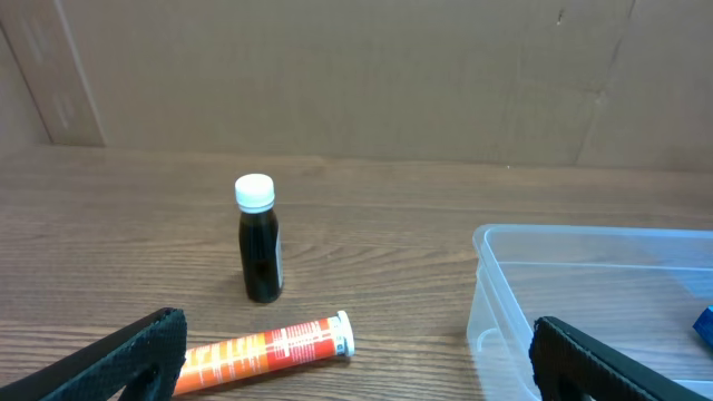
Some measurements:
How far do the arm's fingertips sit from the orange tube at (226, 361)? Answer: 19.1cm
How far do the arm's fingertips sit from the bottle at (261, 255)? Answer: 21.9cm
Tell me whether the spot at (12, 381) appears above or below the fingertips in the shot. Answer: below
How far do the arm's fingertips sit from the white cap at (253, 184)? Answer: 21.2cm
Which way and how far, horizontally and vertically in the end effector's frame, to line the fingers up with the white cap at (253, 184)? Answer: 8.2cm to the left; 4.0cm down
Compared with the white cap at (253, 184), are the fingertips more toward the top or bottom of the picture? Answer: bottom
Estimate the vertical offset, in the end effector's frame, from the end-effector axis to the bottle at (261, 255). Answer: 9.9cm down
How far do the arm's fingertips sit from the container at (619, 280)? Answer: 29.4cm
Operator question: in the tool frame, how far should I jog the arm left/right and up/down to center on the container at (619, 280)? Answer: 21.5cm to the right; 11.4cm down
